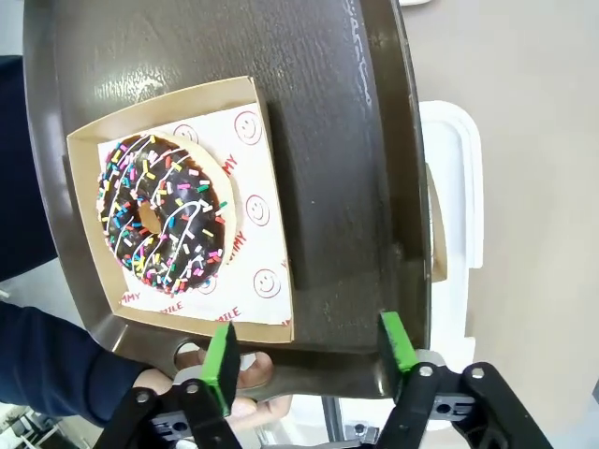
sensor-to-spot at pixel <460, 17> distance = 0.28m
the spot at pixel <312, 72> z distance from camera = 0.16m
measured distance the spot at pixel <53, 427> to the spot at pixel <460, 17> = 6.84m
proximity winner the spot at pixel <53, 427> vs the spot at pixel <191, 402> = the spot at pixel <191, 402>
